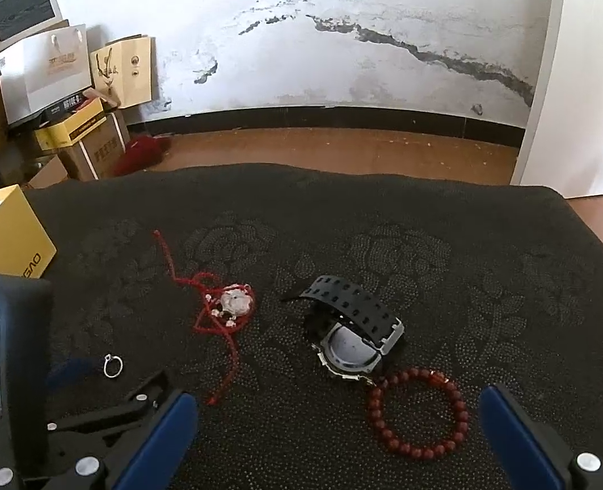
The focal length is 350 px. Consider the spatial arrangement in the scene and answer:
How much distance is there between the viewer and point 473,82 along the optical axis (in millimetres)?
1239

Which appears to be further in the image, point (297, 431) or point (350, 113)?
point (350, 113)

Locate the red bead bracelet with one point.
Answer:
[417,412]

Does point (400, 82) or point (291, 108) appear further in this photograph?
point (291, 108)

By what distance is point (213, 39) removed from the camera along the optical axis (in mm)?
1340

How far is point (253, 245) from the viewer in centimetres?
33.0

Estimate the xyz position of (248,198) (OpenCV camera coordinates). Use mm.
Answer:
(-60, -53, 388)

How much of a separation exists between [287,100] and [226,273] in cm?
137.6

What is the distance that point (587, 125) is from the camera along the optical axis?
82.3 cm

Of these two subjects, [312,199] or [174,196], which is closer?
[312,199]

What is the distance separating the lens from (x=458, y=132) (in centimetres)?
139.5

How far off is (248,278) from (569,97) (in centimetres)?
107.2

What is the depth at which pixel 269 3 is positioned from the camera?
3.936 feet

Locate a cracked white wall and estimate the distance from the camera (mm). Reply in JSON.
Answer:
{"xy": [338, 52], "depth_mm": 1303}

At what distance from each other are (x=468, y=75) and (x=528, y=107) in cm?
31.8

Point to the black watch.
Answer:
[352, 333]

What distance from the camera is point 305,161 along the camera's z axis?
1.340 meters

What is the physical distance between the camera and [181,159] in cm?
149.0

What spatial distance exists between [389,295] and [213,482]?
0.631 ft

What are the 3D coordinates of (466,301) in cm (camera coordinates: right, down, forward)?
(13.3, 4.4, 25.6)
